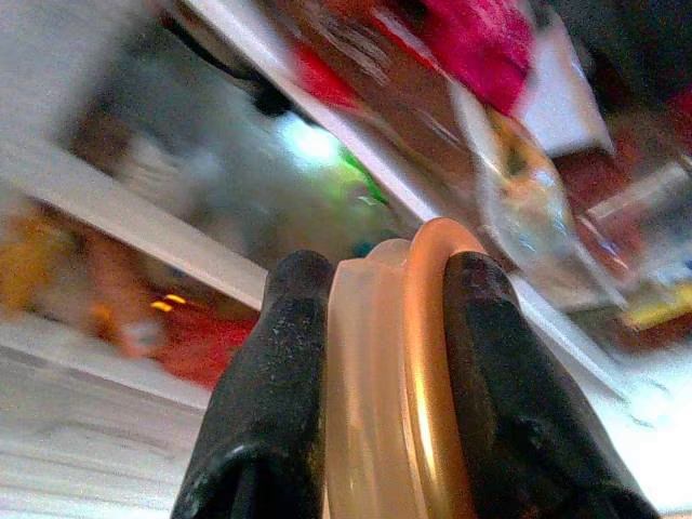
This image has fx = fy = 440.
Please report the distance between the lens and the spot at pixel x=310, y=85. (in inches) I'd estimate 7.8 inches.
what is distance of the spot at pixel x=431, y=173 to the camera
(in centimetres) Depth: 22.6 centimetres.
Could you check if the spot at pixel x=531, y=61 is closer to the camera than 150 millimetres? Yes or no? No
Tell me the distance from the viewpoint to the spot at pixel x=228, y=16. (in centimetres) The depth is 17.7 centimetres.
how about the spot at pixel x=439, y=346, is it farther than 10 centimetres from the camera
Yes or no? No
